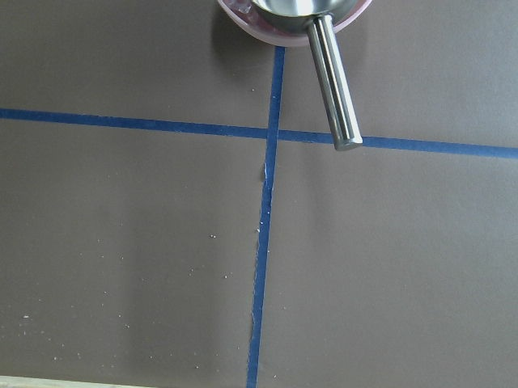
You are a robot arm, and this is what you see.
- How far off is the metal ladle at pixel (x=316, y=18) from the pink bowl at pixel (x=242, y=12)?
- About 0.082 metres
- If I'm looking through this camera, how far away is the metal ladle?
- About 0.264 metres
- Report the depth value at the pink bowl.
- About 0.317 metres
